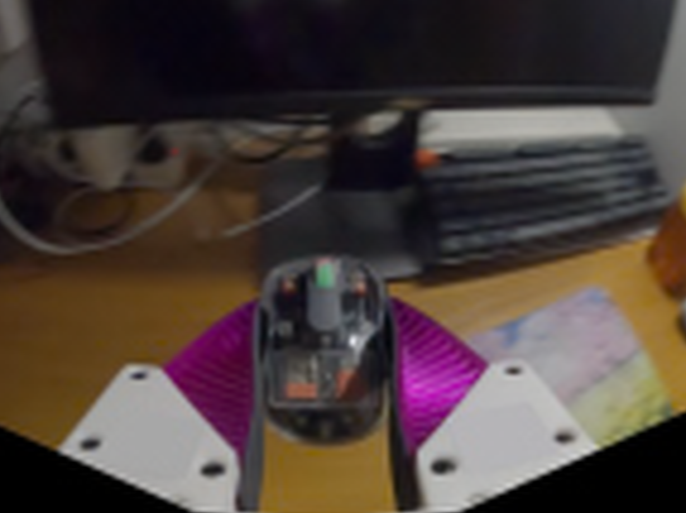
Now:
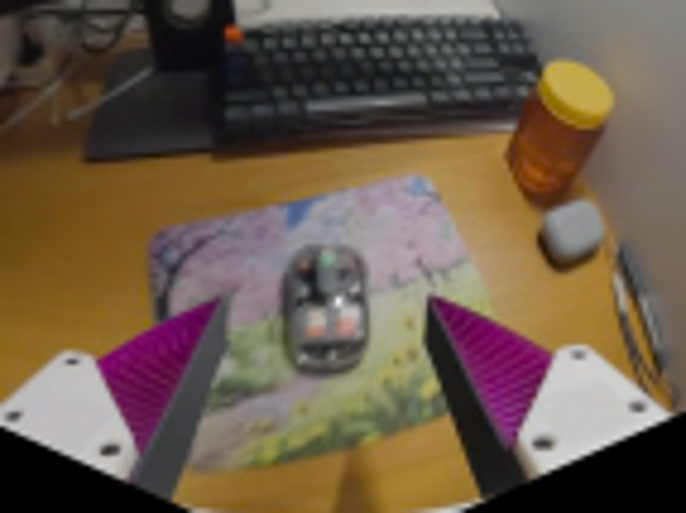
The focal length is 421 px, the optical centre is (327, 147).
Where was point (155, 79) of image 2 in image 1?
[326, 197]
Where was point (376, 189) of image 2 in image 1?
[566, 303]
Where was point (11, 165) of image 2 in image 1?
[154, 287]
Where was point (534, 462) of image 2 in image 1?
on the gripper
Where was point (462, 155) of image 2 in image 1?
[617, 263]
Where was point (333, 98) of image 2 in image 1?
[532, 224]
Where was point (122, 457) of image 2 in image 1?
on the gripper
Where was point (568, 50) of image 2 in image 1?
out of view
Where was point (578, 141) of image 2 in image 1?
out of view
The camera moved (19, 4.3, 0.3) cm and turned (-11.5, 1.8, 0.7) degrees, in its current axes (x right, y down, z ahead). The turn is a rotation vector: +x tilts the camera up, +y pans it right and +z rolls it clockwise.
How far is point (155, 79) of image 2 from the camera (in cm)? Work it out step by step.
Match in image 1: (326, 197)
Lens distortion: too large to triangulate
Estimated depth ≈ 47.2 cm
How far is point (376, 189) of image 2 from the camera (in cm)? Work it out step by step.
Match in image 1: (566, 303)
Lens distortion: too large to triangulate
Estimated depth ≈ 38.8 cm
